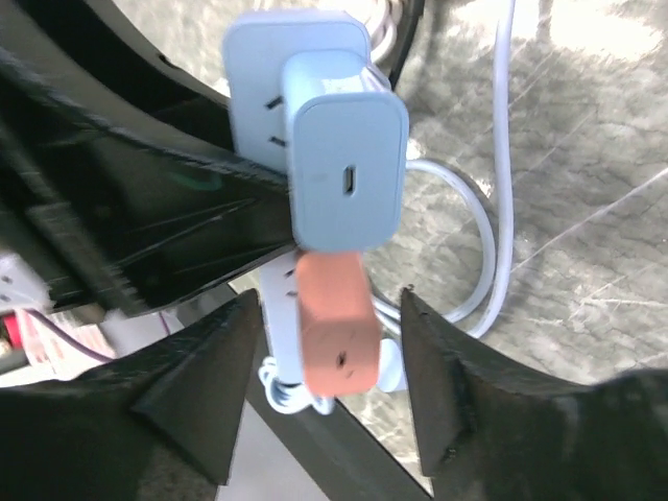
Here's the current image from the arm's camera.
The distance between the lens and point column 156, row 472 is 0.072m.
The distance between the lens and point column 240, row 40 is 0.114m.
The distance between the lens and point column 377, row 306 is 0.321m.
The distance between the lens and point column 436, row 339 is 0.096m.
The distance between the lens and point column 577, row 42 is 0.200m.
